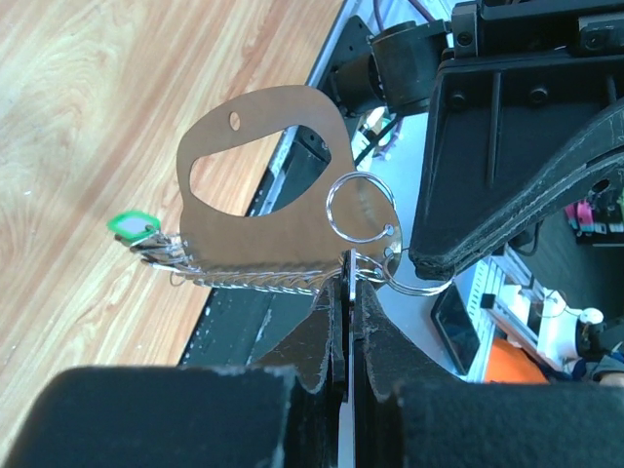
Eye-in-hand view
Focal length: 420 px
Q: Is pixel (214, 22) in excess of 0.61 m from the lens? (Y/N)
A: N
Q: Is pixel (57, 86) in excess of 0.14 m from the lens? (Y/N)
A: Y
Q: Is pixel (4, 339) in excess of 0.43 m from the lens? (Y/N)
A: N
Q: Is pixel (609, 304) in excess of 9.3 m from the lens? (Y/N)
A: N
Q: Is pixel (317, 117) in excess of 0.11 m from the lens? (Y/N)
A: Y
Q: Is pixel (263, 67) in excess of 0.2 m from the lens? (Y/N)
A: Y
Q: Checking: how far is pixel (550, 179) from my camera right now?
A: ~0.134 m
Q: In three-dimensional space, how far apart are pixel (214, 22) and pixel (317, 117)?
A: ~0.277 m
